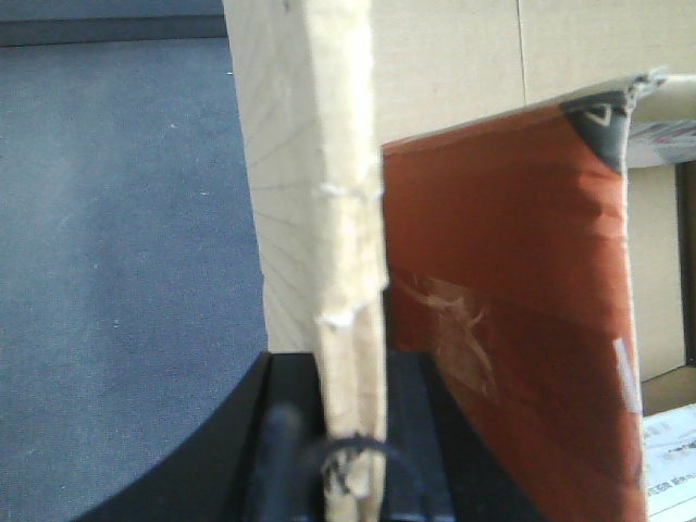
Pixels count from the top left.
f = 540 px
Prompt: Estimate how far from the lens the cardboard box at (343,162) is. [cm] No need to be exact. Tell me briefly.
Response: Its depth is about 8 cm.

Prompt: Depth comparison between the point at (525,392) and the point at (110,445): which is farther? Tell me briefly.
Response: The point at (110,445).

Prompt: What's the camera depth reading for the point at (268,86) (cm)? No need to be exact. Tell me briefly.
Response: Looks like 11 cm.

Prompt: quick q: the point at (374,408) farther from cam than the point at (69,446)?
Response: No.

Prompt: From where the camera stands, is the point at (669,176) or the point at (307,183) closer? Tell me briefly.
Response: The point at (307,183) is closer.

